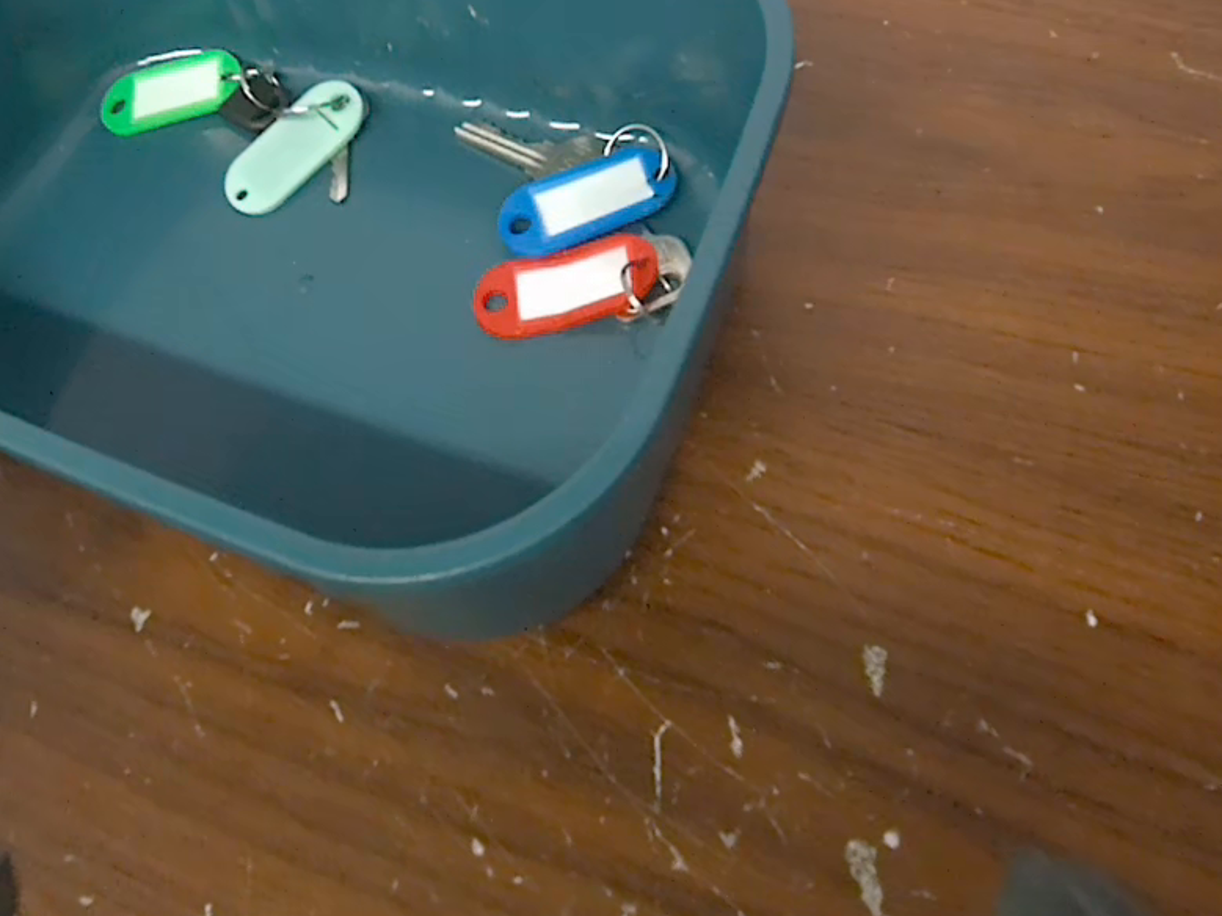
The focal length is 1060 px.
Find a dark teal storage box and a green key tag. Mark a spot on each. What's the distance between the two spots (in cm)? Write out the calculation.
Dark teal storage box: pixel (262, 377), depth ≈ 29.1 cm
Green key tag: pixel (168, 90), depth ≈ 35.0 cm
Offset across the image ≈ 9.6 cm
Depth offset = 35.0 - 29.1 = 5.9 cm
Straight-line distance = √(offset across the image² + depth offset²) = √(9.6² + 5.9²) = 11.3 cm
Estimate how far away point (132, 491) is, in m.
0.195
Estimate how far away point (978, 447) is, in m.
0.237
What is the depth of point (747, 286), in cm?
27.4
